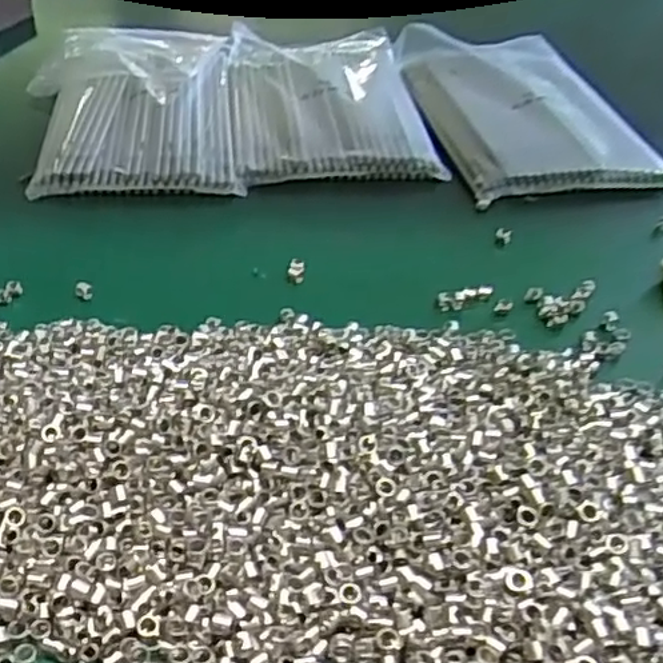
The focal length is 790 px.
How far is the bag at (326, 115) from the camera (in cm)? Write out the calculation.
Endpoints: (238, 170), (448, 170)
True span ≈ 21.2 cm
Apparent span = 448 - 238 = 210 px
Distance from the camera = focal length * true span / apparent span = 790 * 21.2 / 210 = 79.8 cm
